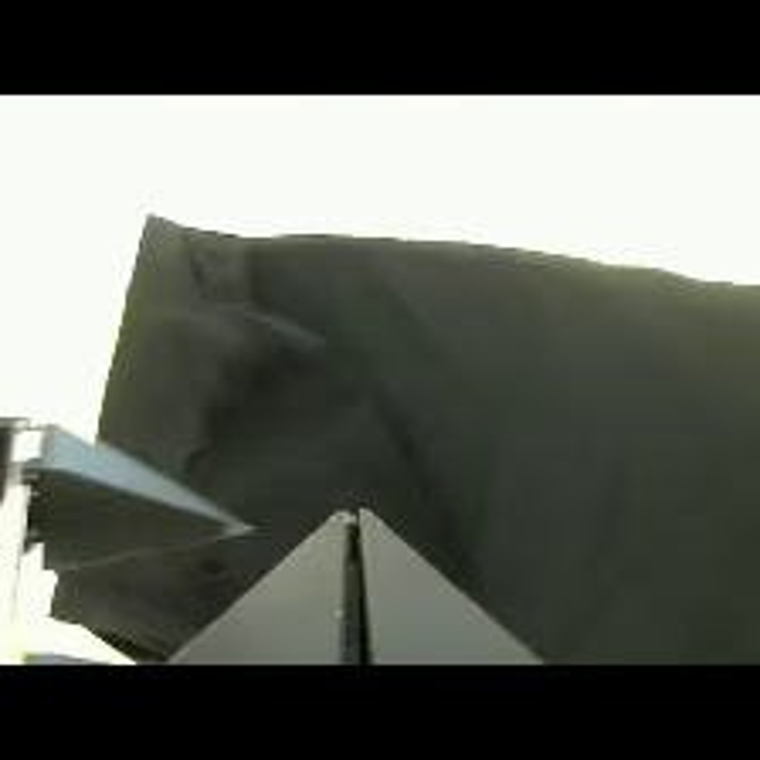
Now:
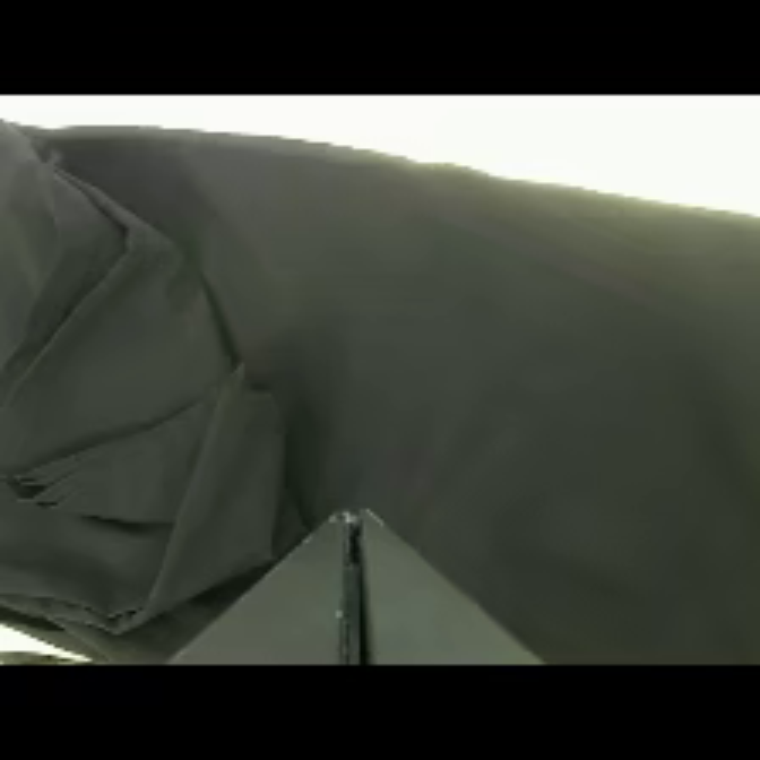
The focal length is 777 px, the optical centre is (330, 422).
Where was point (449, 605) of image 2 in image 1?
on the gripper
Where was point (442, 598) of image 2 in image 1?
on the gripper
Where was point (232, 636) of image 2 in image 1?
on the gripper
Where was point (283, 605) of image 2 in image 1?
on the gripper
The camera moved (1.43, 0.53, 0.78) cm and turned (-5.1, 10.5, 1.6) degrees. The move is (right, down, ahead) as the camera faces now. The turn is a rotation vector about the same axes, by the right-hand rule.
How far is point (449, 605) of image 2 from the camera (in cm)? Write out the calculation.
In image 1: it moves with the camera, so can't triangulate
Depth by eye ≈ 11.9 cm
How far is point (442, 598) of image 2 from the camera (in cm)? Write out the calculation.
In image 1: it moves with the camera, so can't triangulate
Depth by eye ≈ 12.1 cm
